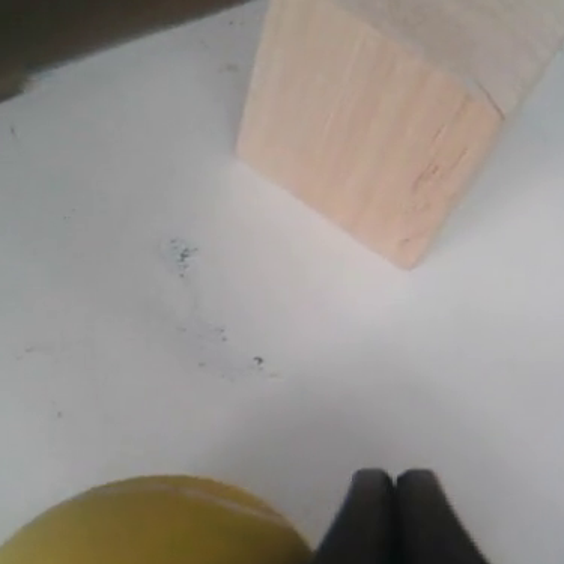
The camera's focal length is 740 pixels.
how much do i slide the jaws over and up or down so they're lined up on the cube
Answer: Approximately 0.0 inches left and 2.2 inches up.
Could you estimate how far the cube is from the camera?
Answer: Estimated at 7.0 inches.
